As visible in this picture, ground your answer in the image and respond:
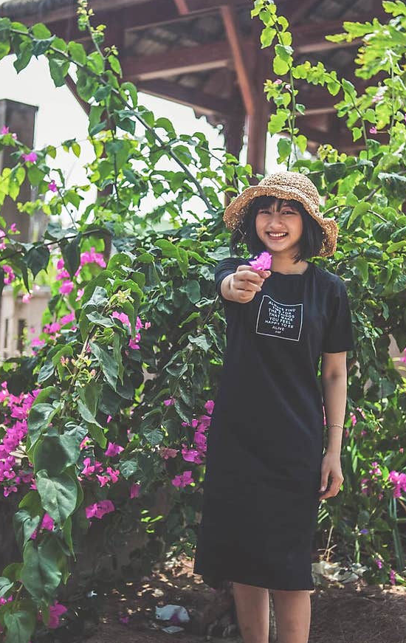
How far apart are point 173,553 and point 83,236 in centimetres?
129

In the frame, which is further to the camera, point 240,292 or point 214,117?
point 214,117

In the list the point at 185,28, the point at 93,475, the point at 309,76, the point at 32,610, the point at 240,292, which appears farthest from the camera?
the point at 185,28

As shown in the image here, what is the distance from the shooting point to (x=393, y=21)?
13.1ft

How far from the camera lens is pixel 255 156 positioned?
24.5ft

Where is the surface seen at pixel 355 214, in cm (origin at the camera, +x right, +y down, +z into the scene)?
(49, -34, 268)

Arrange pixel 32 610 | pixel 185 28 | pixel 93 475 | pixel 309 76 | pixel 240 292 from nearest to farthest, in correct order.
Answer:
pixel 32 610
pixel 240 292
pixel 93 475
pixel 309 76
pixel 185 28

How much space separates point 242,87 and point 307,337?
18.6 feet

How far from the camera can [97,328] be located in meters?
2.23

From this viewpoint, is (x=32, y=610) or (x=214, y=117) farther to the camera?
(x=214, y=117)

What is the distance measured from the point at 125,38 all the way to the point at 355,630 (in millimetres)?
6854

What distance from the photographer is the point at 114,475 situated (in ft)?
8.76

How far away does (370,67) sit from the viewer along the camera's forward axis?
4070 mm

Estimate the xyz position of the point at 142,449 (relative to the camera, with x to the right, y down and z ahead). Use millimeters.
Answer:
(-188, 397, 2595)

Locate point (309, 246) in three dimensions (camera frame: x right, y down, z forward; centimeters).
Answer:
(31, -21, 239)

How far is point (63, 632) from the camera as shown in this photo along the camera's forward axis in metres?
2.88

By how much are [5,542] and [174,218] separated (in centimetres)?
147

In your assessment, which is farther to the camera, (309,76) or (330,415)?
(309,76)

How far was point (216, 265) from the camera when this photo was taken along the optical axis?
9.13 feet

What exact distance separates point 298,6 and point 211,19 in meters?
1.27

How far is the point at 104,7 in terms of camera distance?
300 inches

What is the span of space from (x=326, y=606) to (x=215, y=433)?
51.2 inches

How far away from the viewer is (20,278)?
328 cm
